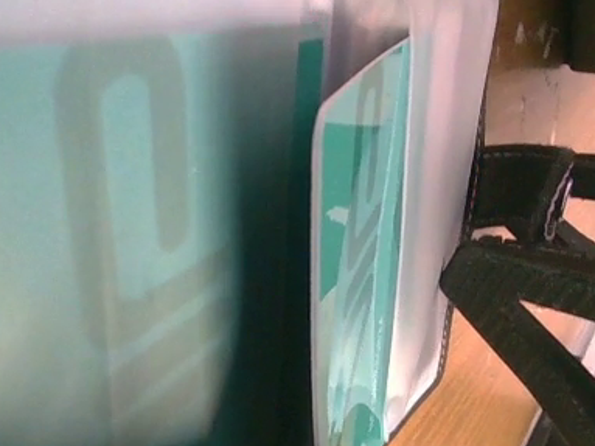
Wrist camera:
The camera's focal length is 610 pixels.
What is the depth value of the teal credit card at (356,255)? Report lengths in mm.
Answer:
From the viewpoint of this photo, the teal credit card at (356,255) is 88 mm away.
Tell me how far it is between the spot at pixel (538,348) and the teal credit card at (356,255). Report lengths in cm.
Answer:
Going straight from the spot at pixel (538,348) to the teal credit card at (356,255) covers 6.7 cm.
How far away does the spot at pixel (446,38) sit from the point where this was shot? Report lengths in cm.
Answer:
The estimated depth of the spot at pixel (446,38) from the camera is 10.4 cm.
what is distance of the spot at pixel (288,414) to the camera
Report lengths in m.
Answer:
From the lens, the spot at pixel (288,414) is about 0.088 m away.
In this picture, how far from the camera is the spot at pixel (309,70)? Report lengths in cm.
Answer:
The distance between the lens and the spot at pixel (309,70) is 7.3 cm.
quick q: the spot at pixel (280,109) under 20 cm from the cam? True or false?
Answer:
true
